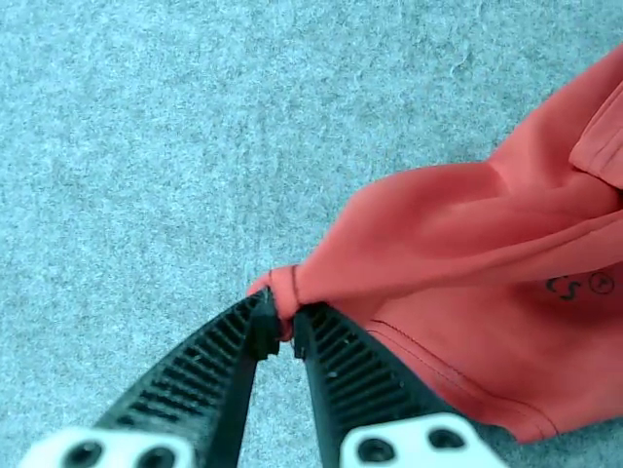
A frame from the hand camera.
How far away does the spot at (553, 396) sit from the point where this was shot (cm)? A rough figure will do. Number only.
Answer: 18
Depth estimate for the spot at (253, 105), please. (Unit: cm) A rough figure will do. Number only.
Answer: 28
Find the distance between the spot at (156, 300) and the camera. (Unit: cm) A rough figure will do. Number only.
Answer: 28
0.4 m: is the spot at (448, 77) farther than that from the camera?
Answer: No
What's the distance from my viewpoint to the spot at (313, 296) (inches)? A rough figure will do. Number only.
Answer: 5
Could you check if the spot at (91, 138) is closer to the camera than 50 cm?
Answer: Yes
